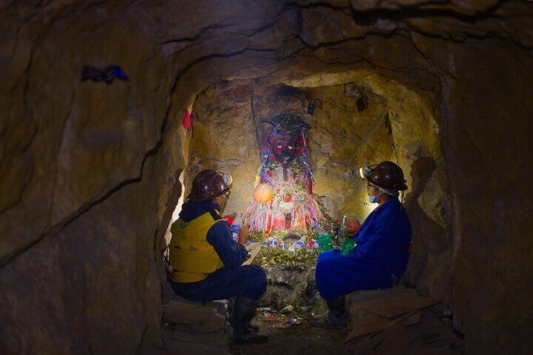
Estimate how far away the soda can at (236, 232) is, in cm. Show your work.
Opposite edges: (237, 224), (234, 240)
Physical size ≈ 25.8 cm
Apparent size = sqrt((237 - 234)^2 + (240 - 224)^2) = 16 px
Focal length ≈ 380 px
Distance = focal length * physical size / apparent size = 380 * 25.8 / 16 = 612.8 cm
